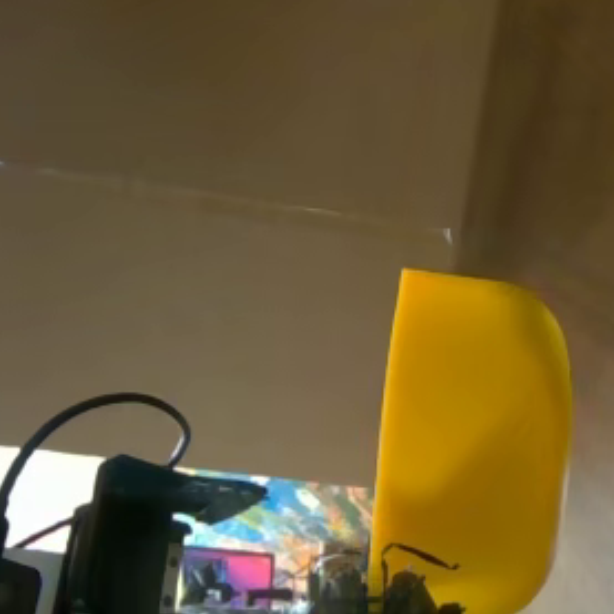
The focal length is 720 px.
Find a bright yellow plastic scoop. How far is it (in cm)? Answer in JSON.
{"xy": [475, 413], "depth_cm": 10.9}
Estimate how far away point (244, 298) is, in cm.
101.3
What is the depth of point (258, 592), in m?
2.68
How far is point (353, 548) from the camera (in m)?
2.90
